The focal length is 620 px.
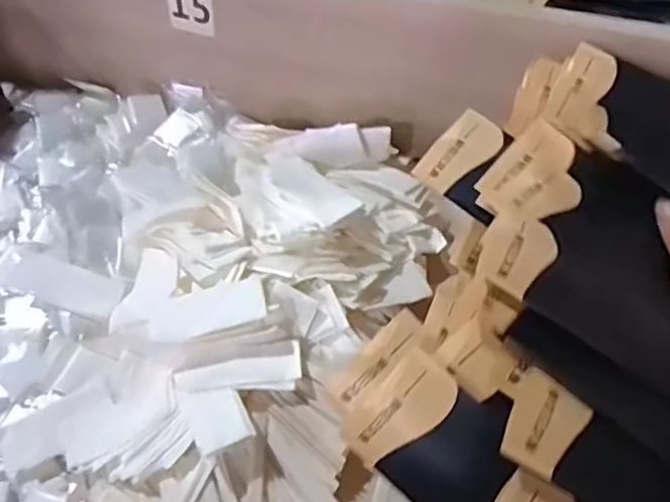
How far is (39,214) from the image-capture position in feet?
2.003

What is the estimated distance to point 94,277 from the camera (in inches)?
23.19

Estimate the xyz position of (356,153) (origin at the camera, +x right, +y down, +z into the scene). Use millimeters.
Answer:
(20, -99, 631)

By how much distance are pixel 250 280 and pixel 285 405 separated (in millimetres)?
112

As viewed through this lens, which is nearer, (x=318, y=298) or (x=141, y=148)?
(x=318, y=298)

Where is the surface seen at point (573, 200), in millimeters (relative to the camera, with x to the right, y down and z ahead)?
(157, -33, 415)

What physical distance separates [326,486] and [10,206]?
1.368 feet

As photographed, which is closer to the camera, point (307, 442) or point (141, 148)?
point (307, 442)

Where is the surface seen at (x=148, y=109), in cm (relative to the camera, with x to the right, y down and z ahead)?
(-21.5, -16.1, 70.2)

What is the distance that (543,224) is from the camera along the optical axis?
38.7 centimetres

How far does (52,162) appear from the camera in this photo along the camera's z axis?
2.124ft

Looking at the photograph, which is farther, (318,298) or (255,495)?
(318,298)

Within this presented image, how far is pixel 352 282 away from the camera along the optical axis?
541mm

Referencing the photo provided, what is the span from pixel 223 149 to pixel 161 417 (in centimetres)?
31.0

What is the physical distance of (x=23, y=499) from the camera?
0.503m

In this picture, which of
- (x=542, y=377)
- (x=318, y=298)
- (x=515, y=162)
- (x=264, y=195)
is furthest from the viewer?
(x=264, y=195)

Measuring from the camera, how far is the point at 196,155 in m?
0.677

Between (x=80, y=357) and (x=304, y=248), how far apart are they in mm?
226

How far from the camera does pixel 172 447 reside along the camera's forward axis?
1.626 ft

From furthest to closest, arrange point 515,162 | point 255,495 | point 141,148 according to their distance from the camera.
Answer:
1. point 141,148
2. point 255,495
3. point 515,162

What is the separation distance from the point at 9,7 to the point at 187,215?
0.355 metres

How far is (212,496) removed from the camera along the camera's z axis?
1.606 ft

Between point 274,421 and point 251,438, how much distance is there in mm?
27
